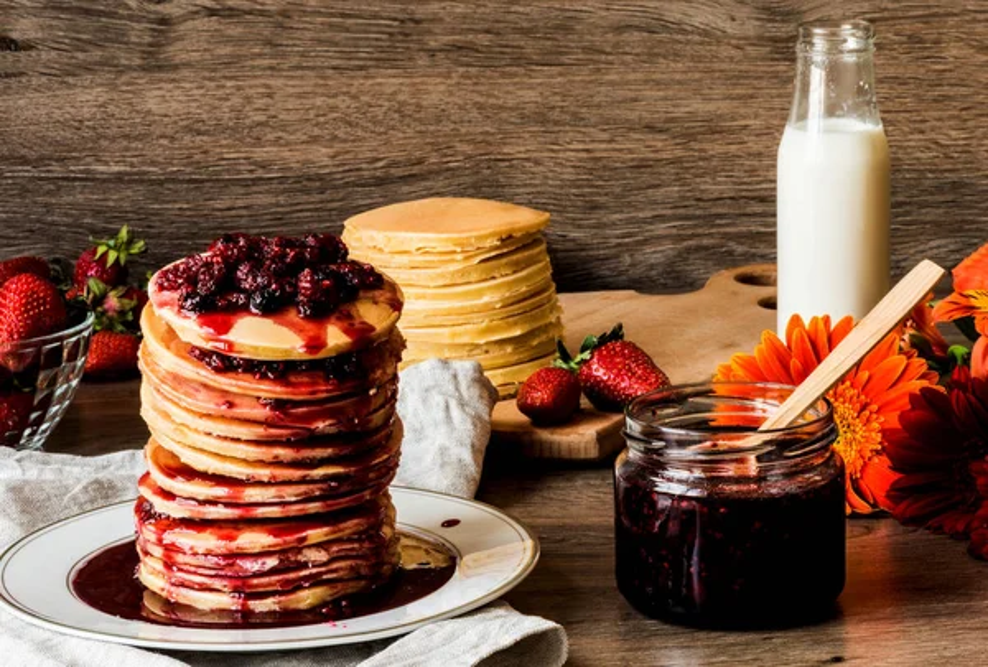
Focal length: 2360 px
Quick one: depth of the glass jam jar? Roughly is fine.

3 ft

Quick one: depth of the glass bottle of milk at pixel 834,180? Roughly is fine.

4 ft

Quick one: depth of the wooden cutting board? Roughly is fine.

4 ft

